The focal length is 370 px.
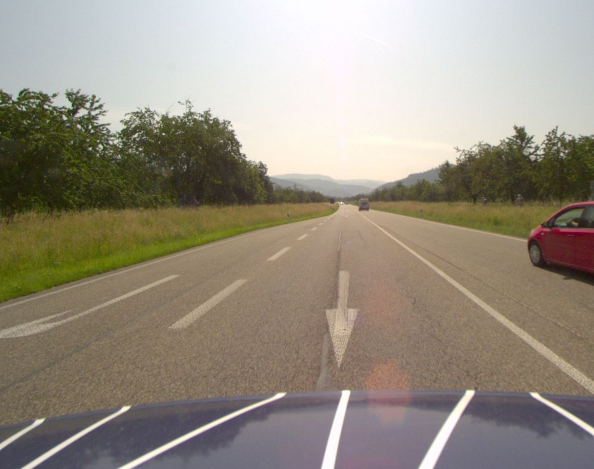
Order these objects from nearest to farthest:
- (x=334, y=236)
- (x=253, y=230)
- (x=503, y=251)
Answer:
(x=503, y=251)
(x=334, y=236)
(x=253, y=230)

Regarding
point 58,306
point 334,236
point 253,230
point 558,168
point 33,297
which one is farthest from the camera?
point 558,168

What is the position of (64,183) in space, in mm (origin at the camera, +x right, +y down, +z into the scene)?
(-12950, -2981, 22782)

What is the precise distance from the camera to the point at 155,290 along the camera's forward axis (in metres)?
8.31

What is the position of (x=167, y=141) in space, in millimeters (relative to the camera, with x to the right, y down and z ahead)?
(-11347, -8510, 34668)

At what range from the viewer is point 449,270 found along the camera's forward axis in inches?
335

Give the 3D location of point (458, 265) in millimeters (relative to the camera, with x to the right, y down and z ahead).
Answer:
(4145, 804, 8927)

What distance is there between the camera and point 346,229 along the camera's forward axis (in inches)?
889

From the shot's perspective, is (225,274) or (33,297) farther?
(225,274)

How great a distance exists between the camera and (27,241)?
38.6 ft

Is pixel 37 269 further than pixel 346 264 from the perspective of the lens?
Yes

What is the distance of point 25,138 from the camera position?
2235cm

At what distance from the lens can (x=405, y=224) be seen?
81.6 ft

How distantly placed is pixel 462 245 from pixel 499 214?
13033 mm

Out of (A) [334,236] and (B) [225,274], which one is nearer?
(B) [225,274]

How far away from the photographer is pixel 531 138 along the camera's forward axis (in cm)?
3453

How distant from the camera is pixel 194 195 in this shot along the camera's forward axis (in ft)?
129

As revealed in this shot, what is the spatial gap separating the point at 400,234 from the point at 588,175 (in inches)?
1003

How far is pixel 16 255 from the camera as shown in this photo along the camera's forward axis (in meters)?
10.6

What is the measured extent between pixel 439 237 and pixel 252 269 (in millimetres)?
9228

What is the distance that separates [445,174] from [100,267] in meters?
53.7

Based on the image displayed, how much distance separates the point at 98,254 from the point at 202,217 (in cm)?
1234

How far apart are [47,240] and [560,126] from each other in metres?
37.3
